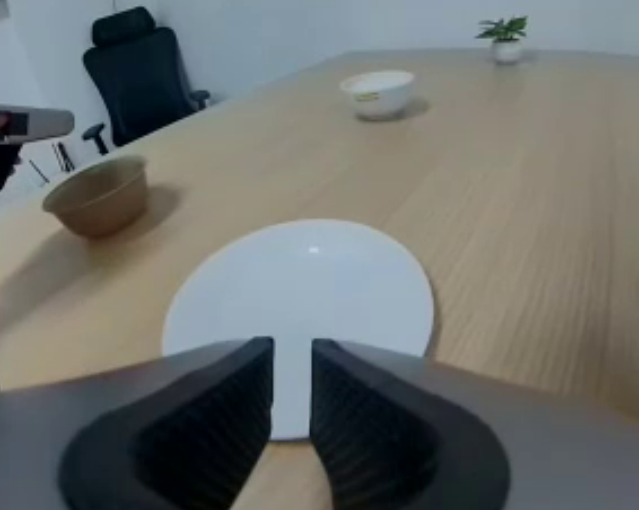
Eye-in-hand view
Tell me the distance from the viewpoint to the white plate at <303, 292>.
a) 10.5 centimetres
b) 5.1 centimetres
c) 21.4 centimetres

c

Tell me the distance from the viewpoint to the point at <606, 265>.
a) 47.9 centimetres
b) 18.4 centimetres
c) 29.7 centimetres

b

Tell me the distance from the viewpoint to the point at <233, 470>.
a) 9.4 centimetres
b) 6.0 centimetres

a

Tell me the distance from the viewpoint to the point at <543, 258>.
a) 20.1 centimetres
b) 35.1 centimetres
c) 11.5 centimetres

a

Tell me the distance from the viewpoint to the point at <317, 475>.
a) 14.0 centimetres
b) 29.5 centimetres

a

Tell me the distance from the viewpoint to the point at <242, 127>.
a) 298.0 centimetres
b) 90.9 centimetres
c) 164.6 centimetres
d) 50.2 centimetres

d

